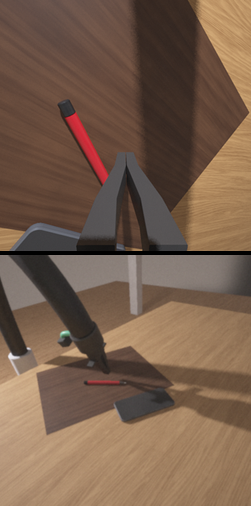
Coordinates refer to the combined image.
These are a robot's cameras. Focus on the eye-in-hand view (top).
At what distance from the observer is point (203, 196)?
27.2cm

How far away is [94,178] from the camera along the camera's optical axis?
166mm

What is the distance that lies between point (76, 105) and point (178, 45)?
0.126 m

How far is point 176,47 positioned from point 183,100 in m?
0.061

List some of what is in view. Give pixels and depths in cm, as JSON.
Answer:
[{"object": "marker", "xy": [82, 138], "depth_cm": 13.4}]

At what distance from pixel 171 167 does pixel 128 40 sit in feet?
0.577

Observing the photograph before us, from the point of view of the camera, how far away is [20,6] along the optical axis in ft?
0.321

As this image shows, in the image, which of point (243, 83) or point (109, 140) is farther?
point (243, 83)

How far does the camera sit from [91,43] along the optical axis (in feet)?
0.399

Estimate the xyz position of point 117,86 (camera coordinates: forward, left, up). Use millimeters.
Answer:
(142, 9, 39)

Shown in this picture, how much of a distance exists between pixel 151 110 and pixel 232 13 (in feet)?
0.483

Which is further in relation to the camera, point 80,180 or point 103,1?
point 80,180

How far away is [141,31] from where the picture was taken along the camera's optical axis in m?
0.134

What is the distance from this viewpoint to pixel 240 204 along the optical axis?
0.345 m

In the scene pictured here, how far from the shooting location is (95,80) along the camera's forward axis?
132 mm

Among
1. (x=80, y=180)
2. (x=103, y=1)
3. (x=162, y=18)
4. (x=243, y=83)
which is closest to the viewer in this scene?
(x=103, y=1)

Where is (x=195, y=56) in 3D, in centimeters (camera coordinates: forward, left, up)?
(16.6, -8.1, 8.0)

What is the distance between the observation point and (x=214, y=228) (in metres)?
0.336
